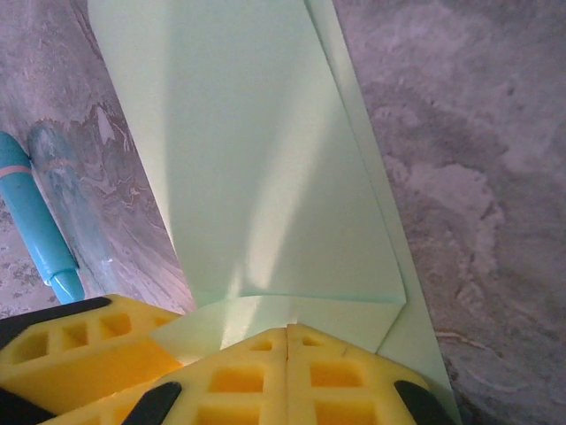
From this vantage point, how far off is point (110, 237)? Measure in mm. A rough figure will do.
220 mm

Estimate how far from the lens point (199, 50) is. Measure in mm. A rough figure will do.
90 mm

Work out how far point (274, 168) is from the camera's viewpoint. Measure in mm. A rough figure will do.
81 mm

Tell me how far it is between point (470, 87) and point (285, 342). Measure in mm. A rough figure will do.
64 mm

